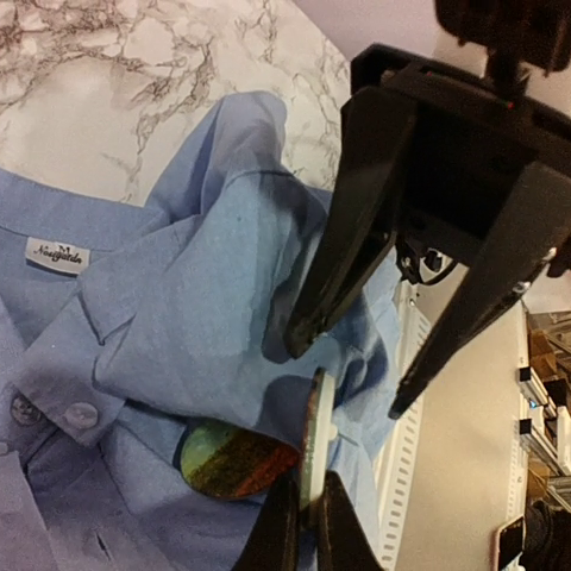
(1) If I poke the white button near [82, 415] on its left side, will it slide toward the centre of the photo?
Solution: yes
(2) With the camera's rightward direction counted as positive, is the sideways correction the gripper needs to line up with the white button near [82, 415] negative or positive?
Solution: negative
